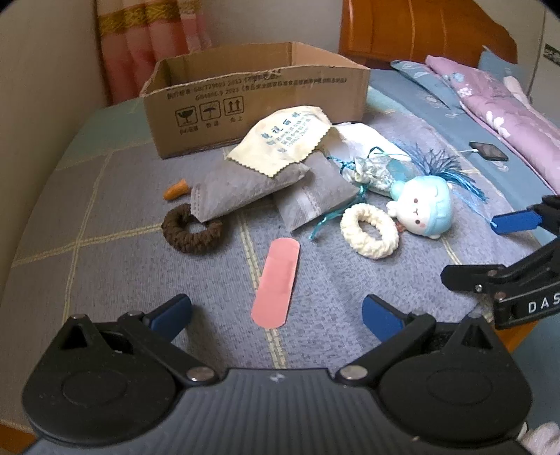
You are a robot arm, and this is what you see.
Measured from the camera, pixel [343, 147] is 24.1 cm away.
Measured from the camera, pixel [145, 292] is 15.6 cm away.
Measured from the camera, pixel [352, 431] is 4.0 cm away.
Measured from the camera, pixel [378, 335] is 11.8 cm away.
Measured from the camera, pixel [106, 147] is 28.6 cm away.
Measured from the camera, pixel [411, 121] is 32.3 cm away.
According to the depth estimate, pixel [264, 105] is 25.0 cm from the camera.
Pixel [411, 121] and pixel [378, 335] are 33.6 cm apart.
